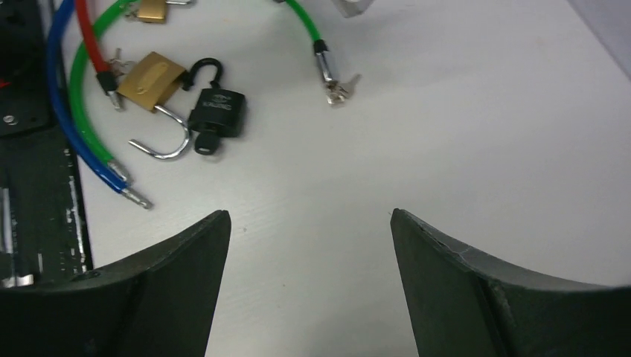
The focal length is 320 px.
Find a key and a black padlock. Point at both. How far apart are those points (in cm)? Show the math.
Key: at (207, 143), depth ~ 34.8 cm
Black padlock: at (217, 111), depth ~ 35.1 cm
Difference in the image plane ~ 3.7 cm
Depth difference = 35.1 - 34.8 = 0.3 cm
Total distance = sqrt(difference in the image plane**2 + depth difference**2) = sqrt(3.7**2 + 0.3**2) = 3.7 cm
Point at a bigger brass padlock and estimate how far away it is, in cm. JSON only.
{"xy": [151, 76], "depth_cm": 37.0}
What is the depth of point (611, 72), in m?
0.44
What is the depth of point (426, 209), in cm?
35.8
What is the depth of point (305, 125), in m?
0.38
